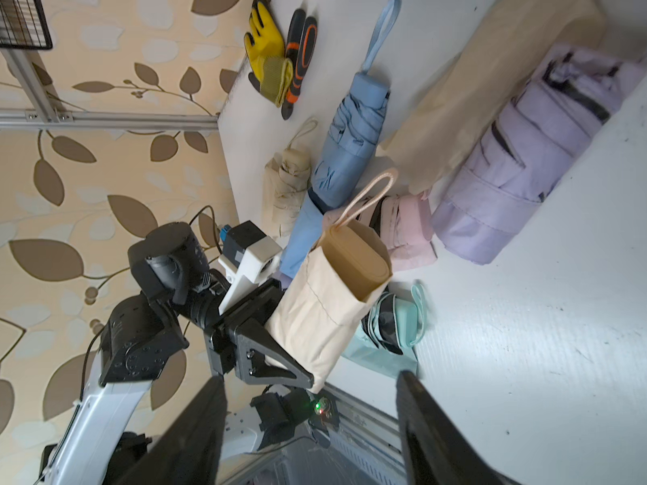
**Question:** How far would my fingertips travel in a straight line to get to the pink folded umbrella located at <404, 235>?
(1) 25.4 cm
(2) 17.9 cm
**Answer:** (1)

